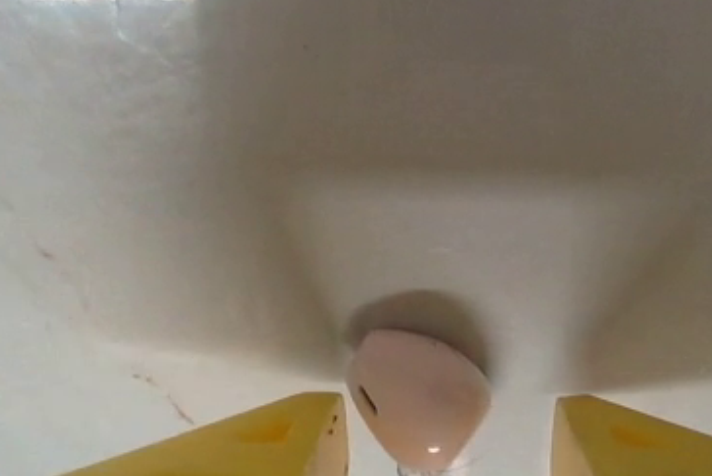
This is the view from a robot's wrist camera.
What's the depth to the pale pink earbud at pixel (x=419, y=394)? The camera is 84 millimetres from the pale pink earbud at pixel (x=419, y=394).
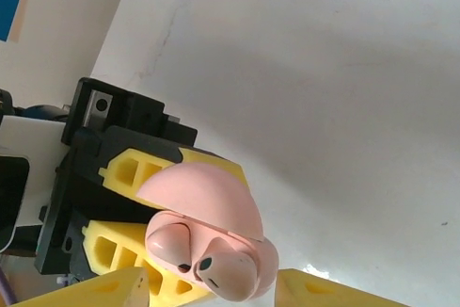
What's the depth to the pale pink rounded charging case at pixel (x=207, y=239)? The camera is 110 millimetres from the pale pink rounded charging case at pixel (x=207, y=239).
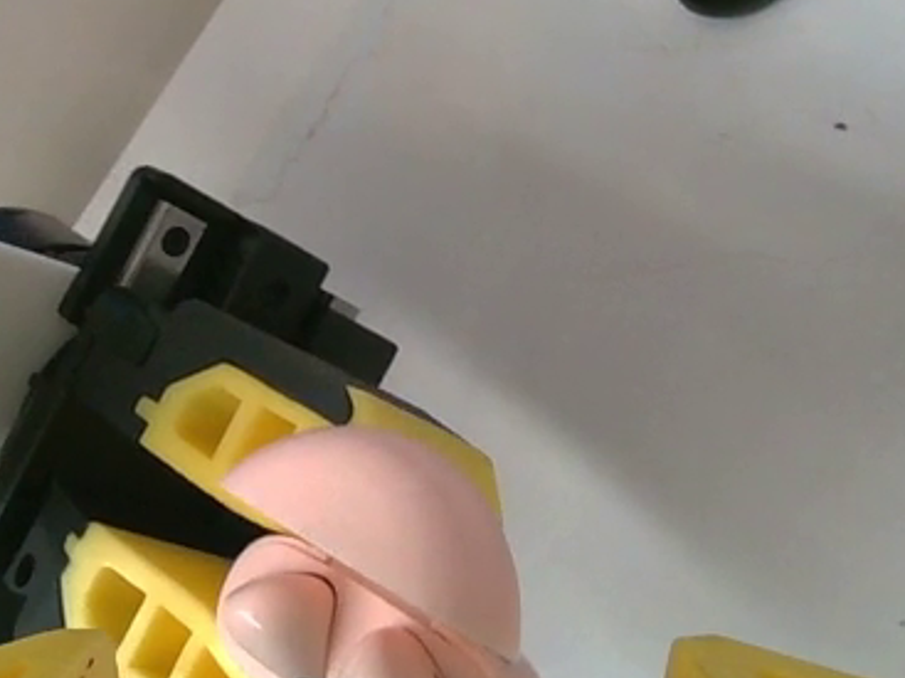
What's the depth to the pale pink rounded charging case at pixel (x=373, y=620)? The camera is 123 millimetres from the pale pink rounded charging case at pixel (x=373, y=620).
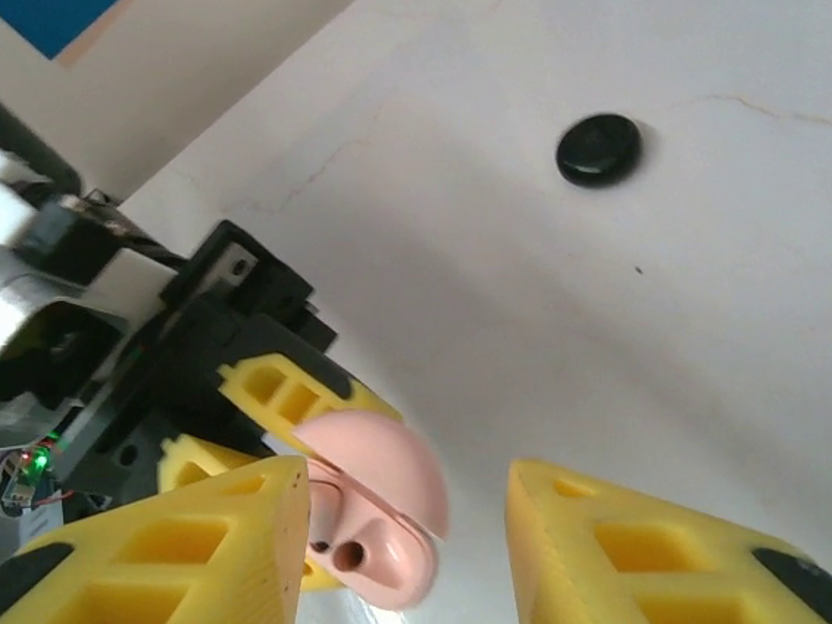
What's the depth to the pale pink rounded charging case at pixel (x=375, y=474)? The camera is 132 millimetres from the pale pink rounded charging case at pixel (x=375, y=474).
